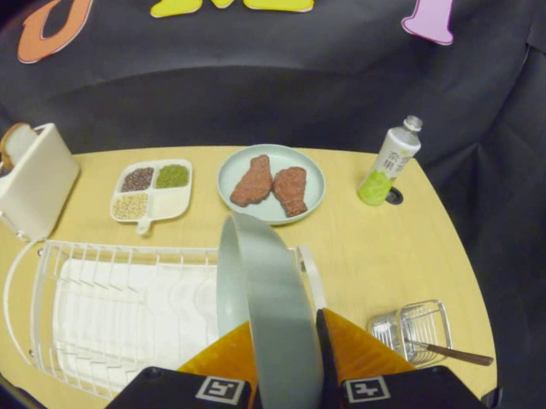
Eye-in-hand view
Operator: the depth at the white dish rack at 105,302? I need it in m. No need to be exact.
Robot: Somewhere near 0.29 metres.
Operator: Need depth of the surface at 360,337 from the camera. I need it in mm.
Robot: Depth: 97 millimetres.
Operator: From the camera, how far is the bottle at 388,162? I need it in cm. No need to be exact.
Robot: It's 39 centimetres away.
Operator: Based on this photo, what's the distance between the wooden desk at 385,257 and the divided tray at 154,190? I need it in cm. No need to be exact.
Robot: That's roughly 45 centimetres.
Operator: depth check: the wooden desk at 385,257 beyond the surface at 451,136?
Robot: No.
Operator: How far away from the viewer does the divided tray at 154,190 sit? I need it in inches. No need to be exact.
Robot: Roughly 18 inches.
